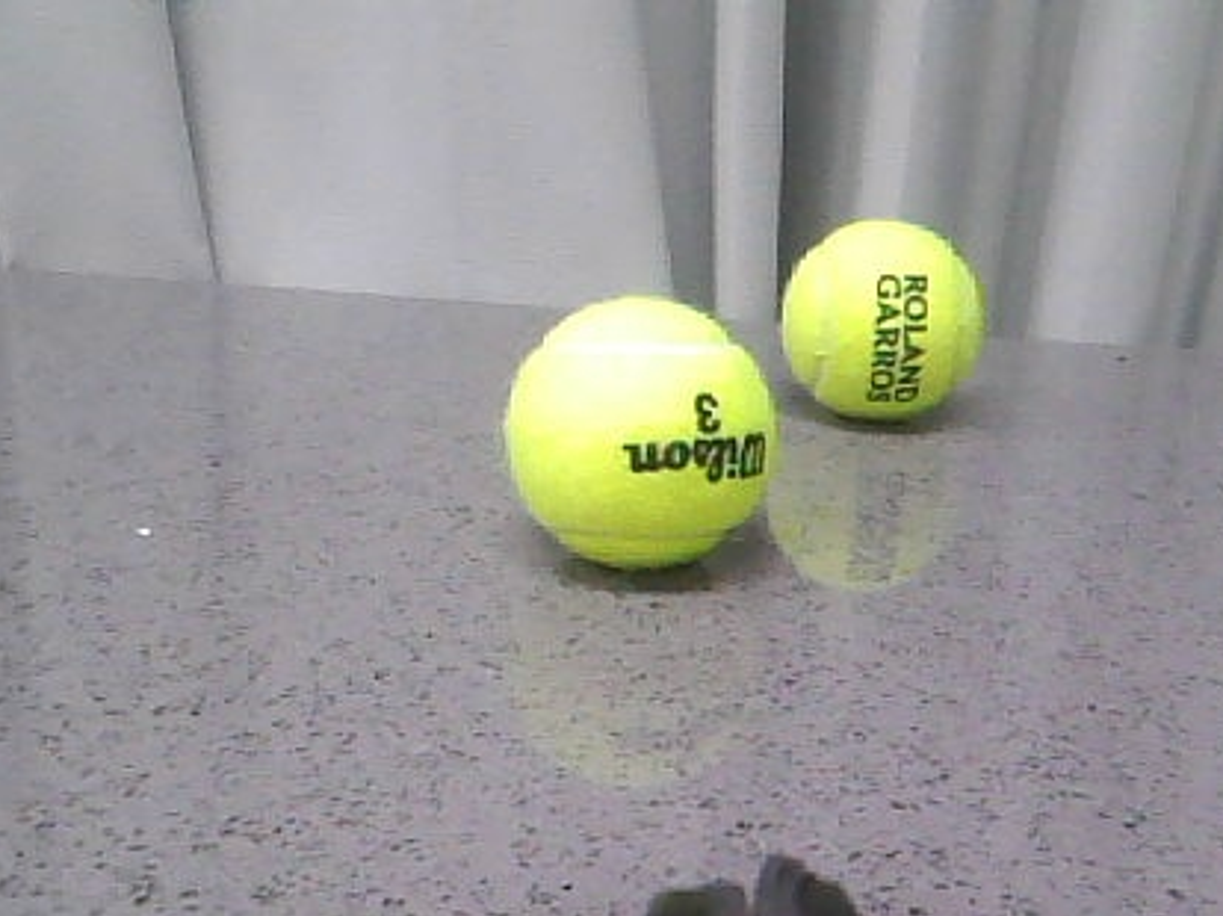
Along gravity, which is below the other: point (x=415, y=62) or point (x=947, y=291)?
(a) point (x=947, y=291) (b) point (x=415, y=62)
a
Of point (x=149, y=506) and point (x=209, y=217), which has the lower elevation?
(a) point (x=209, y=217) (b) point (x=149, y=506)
b
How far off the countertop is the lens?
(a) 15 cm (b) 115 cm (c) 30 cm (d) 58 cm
a
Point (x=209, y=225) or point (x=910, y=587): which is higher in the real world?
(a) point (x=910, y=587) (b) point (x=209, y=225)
b
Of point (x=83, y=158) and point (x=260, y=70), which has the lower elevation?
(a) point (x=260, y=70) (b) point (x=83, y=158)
b
